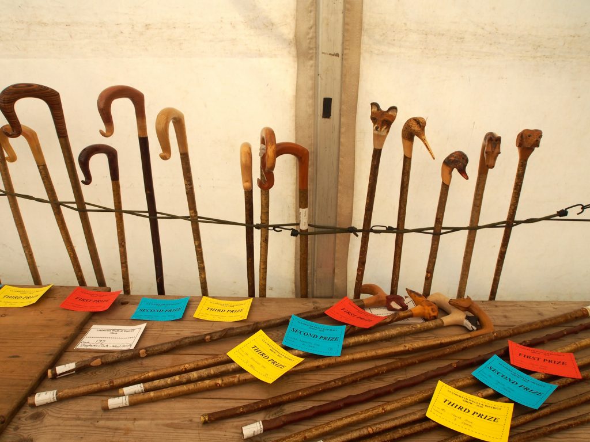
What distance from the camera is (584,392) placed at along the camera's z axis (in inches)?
43.9

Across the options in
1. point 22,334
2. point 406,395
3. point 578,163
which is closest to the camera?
point 406,395

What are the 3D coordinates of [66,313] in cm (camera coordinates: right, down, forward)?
(-89, 36, 150)

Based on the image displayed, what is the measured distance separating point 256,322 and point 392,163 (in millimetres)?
939

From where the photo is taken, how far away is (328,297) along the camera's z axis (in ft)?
6.37

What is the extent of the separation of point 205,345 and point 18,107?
56.1 inches

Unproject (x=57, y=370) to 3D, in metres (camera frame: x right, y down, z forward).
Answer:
(-0.74, 0.47, 1.20)

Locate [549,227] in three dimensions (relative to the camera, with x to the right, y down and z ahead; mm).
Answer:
(1275, 30, 1930)

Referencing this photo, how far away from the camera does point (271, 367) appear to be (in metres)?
1.22

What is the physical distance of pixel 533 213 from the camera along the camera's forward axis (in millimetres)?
1893

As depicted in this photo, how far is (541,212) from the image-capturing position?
190cm

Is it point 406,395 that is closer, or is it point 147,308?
point 406,395

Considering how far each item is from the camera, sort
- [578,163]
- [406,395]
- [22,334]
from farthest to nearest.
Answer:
[578,163]
[22,334]
[406,395]

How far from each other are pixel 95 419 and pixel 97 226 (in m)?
1.21

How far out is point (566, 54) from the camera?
158 centimetres

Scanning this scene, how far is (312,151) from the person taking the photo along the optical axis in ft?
5.49

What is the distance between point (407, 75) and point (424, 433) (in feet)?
4.34

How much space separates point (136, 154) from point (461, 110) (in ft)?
4.93

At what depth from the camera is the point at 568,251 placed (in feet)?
6.53

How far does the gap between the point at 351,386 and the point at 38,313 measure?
122 cm

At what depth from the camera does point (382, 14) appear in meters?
1.53

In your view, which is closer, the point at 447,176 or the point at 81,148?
the point at 447,176

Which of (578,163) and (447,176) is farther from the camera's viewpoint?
(578,163)
